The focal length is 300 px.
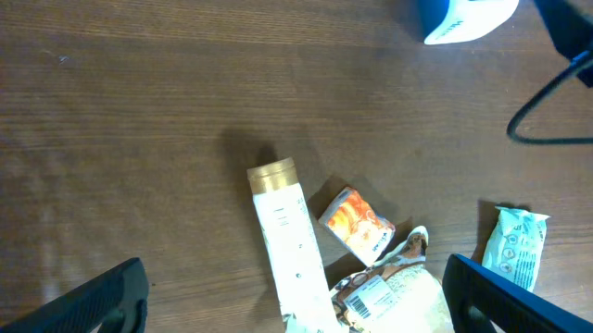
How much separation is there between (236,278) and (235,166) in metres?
0.122

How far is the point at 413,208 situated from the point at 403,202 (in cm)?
1.7

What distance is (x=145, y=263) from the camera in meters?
0.302

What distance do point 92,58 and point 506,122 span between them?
494 mm

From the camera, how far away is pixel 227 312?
0.322 meters

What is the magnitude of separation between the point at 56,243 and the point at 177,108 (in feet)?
0.564

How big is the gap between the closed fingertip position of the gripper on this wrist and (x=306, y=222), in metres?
0.200

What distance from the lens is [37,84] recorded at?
0.905ft

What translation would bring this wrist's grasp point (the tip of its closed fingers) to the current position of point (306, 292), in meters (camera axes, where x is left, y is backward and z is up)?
(-0.009, -0.200, -0.090)

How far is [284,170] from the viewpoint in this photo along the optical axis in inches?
11.38

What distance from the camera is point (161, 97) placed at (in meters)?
0.301

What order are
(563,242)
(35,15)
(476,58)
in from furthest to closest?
(563,242)
(476,58)
(35,15)

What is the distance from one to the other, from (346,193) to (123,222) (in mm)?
230

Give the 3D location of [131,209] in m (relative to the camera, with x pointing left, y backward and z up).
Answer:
(0.166, -0.297, -0.042)

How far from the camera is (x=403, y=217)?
1.207 ft

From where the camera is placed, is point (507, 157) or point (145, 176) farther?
point (507, 157)

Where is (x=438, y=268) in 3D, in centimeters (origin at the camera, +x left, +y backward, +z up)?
(-18.0, -38.2, -13.0)

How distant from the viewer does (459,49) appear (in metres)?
0.381

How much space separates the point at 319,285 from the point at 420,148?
0.673 ft

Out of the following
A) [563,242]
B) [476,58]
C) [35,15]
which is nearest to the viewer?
[35,15]

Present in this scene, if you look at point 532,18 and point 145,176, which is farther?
point 532,18

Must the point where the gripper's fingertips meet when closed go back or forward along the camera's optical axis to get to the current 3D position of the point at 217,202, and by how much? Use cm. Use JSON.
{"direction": "forward", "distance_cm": 22.1}

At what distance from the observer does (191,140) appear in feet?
1.013

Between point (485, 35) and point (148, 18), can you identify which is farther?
point (485, 35)

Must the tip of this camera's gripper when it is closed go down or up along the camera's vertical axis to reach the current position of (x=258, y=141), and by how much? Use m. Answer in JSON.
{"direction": "up", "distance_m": 0.062}

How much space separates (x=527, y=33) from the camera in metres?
0.406

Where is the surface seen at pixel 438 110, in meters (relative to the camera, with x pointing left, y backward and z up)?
(-0.177, -0.376, 0.071)
